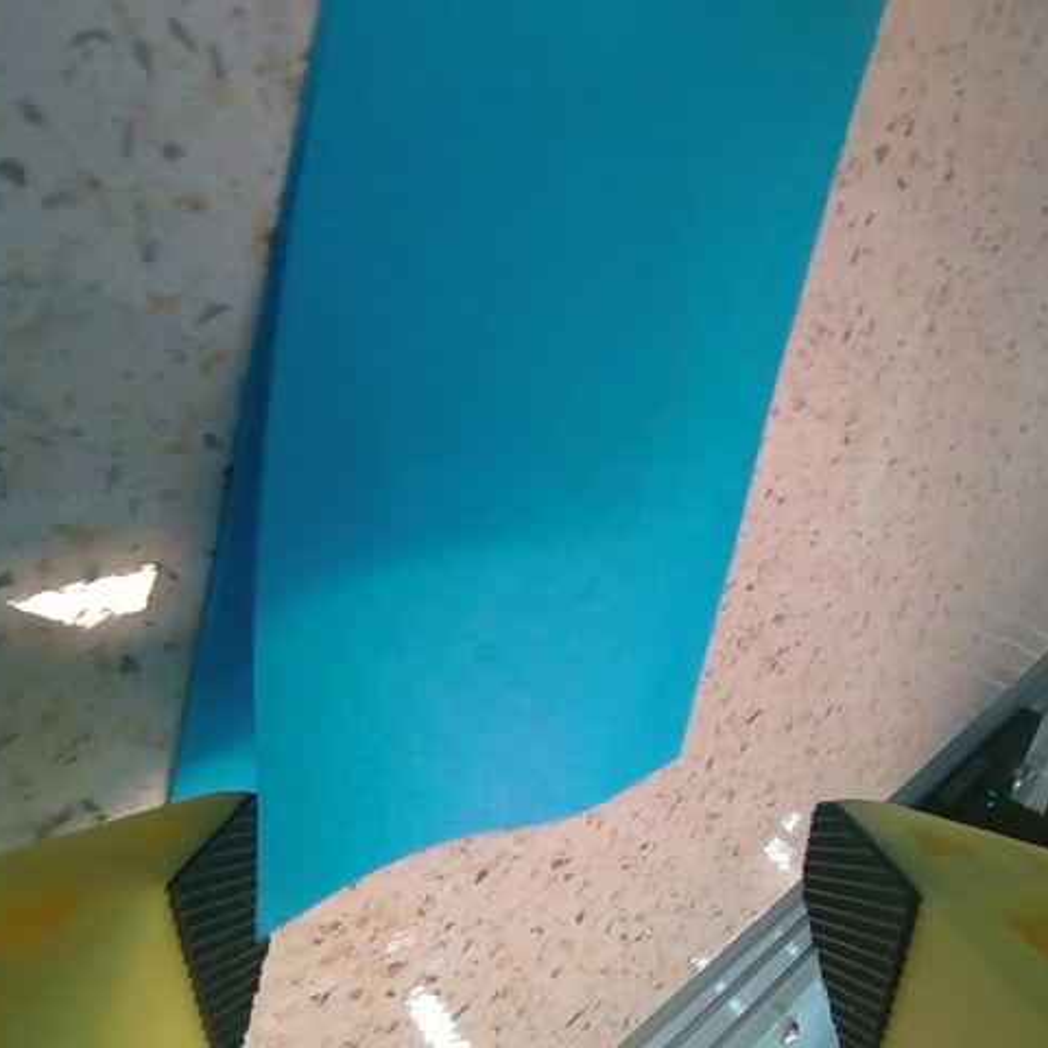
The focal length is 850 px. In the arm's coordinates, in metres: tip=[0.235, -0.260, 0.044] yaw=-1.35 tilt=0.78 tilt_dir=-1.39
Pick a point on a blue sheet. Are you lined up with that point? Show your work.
Blue sheet: at (553, 212)
Where the gripper would land if lowered straight down: (363, 688)
Offset right in the picture ≈ 0.035 m
Offset up in the picture ≈ 0.058 m
Picture right, in the arm's axes = (cos(yaw), sin(yaw)) = (cos(-1.35), sin(-1.35)) = (0.219, -0.976)
Picture up, in the arm's axes = (-sin(yaw), cos(yaw)) = (0.976, 0.219)
Move = offset right · picture right + offset up · picture up = 0.035 · (0.219, -0.976) + 0.058 · (0.976, 0.219) = (0.064, -0.021) m
Goal = tip + move = (0.235, -0.260) + (0.064, -0.021) = (0.299, -0.281) m
Length of the move = √(0.064² + (-0.021)²) = 0.067 m
Lined up (within 0.02 m)? 0.067 ≥ 0.02, so no
